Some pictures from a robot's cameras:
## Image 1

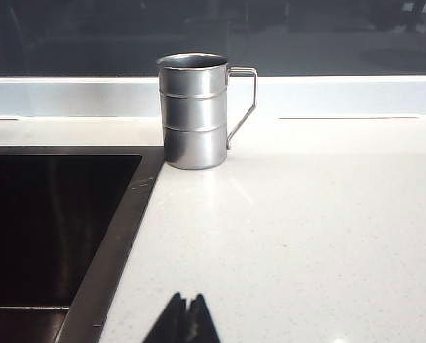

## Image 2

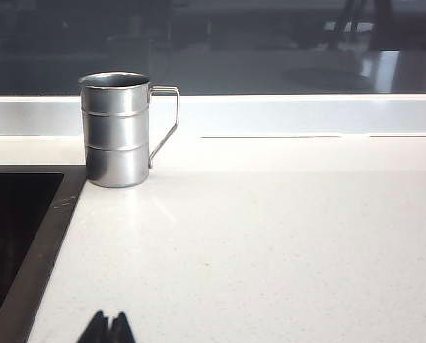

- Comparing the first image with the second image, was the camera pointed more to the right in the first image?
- no
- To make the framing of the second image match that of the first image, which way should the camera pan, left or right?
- left
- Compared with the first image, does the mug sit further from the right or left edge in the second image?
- right
